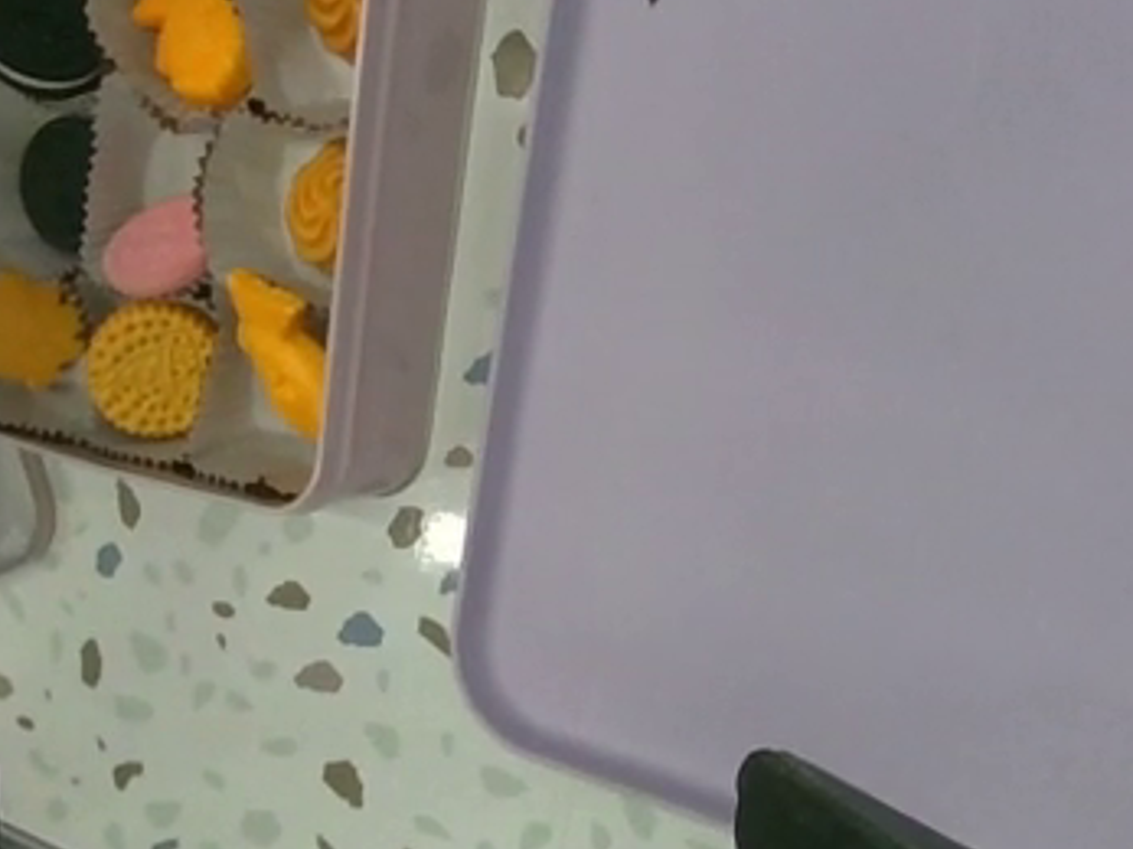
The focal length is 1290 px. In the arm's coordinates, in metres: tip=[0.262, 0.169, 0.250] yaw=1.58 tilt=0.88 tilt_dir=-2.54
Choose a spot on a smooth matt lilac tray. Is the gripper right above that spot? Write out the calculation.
Smooth matt lilac tray: pixel (941, 445)
Spot straight below the gripper: (867, 554)
Error right in the image ≈ 0.017 m
Error up in the image ≈ 0.029 m
Image right, in the arm's axes = (cos(yaw), sin(yaw)) = (cos(1.58), sin(1.58)) = (-0.009, 1.000)
Image up, in the arm's axes = (-sin(yaw), cos(yaw)) = (-1.000, -0.009)
Move = error right * image right + error up * image up = 0.017 * (-0.009, 1.000) + 0.029 * (-1.000, -0.009) = (-0.029, 0.017) m
Goal = tip + move = (0.262, 0.169) + (-0.029, 0.017) = (0.233, 0.186) m
Length of the move = sqrt((-0.029)^2 + 0.017^2) = 0.034 m
Lined up (within 0.02 m)? 0.034 >= 0.02, so no
